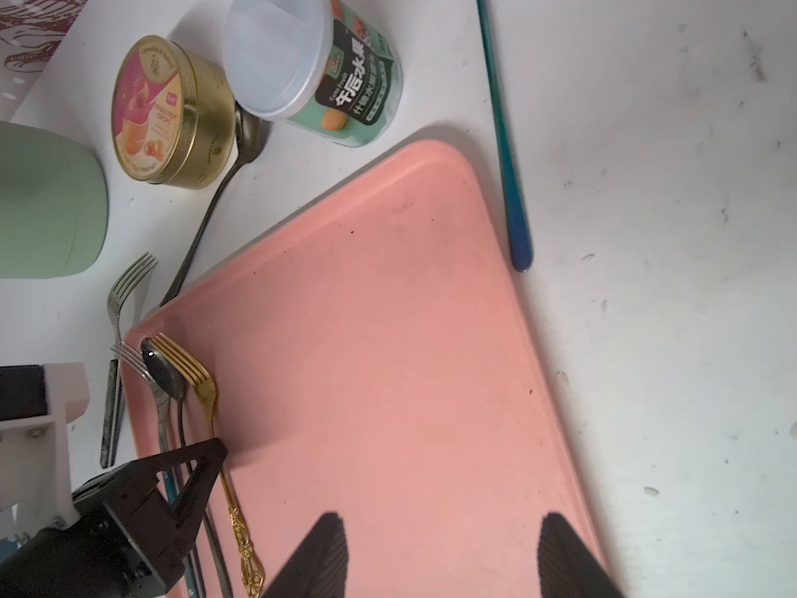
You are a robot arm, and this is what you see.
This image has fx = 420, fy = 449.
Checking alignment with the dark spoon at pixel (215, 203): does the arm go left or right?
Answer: left
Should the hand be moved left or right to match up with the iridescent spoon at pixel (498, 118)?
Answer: right
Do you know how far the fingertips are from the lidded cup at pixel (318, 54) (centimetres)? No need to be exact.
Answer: 19
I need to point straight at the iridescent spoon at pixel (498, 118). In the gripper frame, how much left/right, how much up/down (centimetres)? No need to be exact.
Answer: right by 3, up by 7
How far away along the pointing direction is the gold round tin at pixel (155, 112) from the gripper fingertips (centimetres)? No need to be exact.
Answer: 27
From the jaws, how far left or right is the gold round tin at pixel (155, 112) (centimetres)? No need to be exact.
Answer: left by 21
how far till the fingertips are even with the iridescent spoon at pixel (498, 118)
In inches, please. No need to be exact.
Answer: 7
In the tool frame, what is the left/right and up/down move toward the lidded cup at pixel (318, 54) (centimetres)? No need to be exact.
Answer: left by 6, up by 9
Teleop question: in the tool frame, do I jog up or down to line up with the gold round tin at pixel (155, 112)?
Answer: up
